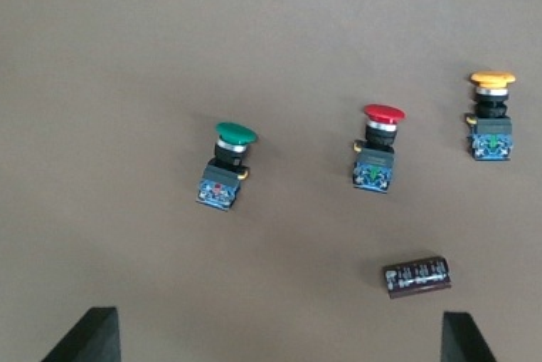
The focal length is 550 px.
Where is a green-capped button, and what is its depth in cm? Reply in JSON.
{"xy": [238, 136], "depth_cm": 51.6}
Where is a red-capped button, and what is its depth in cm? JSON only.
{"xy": [383, 114], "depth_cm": 50.8}
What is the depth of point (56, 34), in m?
0.53
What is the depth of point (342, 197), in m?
0.55
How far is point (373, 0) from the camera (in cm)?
51.8
